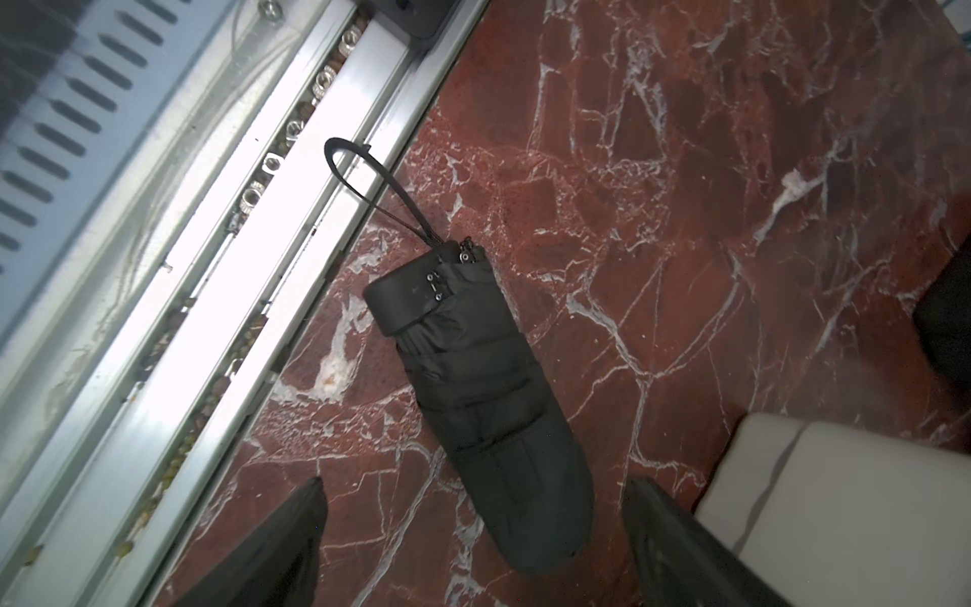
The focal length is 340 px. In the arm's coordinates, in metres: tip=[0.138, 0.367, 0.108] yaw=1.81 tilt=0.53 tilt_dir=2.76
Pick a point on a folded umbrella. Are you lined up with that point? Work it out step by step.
Folded umbrella: pixel (483, 399)
Spot straight below the gripper: (434, 412)
Error right in the picture ≈ 0.021 m
Error up in the picture ≈ 0.005 m
Picture right, in the arm's axes = (cos(yaw), sin(yaw)) = (cos(1.81), sin(1.81)) = (-0.237, 0.972)
Picture up, in the arm's axes = (-sin(yaw), cos(yaw)) = (-0.972, -0.237)
Move = error right × picture right + error up × picture up = 0.021 × (-0.237, 0.972) + 0.005 × (-0.972, -0.237) = (-0.010, 0.019) m
New position = tip + move = (0.138, 0.367) + (-0.010, 0.019) = (0.128, 0.386) m
Length of the move = √((-0.010)² + 0.019²) = 0.021 m
Lined up (within 0.02 m)? 0.021 ≥ 0.02, so no
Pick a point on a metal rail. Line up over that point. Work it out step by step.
Metal rail: pixel (294, 221)
Spot straight below the gripper: (434, 412)
Error right in the picture ≈ -0.062 m
Error up in the picture ≈ 0.082 m
Picture right, in the arm's axes = (cos(yaw), sin(yaw)) = (cos(1.81), sin(1.81)) = (-0.237, 0.972)
Picture up, in the arm's axes = (-sin(yaw), cos(yaw)) = (-0.972, -0.237)
Move = error right × picture right + error up × picture up = -0.062 × (-0.237, 0.972) + 0.082 × (-0.972, -0.237) = (-0.065, -0.080) m
New position = tip + move = (0.138, 0.367) + (-0.065, -0.080) = (0.073, 0.287) m
Length of the move = √((-0.065)² + (-0.080)²) = 0.103 m
Lined up before the move (within 0.02 m)? 0.103 ≥ 0.02, so no
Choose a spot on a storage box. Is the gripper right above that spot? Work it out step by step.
Storage box: pixel (841, 499)
Spot straight below the gripper: (434, 412)
Error right in the picture ≈ 0.204 m
Error up in the picture ≈ -0.048 m
Picture right, in the arm's axes = (cos(yaw), sin(yaw)) = (cos(1.81), sin(1.81)) = (-0.237, 0.972)
Picture up, in the arm's axes = (-sin(yaw), cos(yaw)) = (-0.972, -0.237)
Move = error right × picture right + error up × picture up = 0.204 × (-0.237, 0.972) + (-0.048) × (-0.972, -0.237) = (-0.002, 0.210) m
New position = tip + move = (0.138, 0.367) + (-0.002, 0.210) = (0.136, 0.577) m
Length of the move = √((-0.002)² + 0.210²) = 0.210 m
Lined up (within 0.02 m)? 0.210 ≥ 0.02, so no
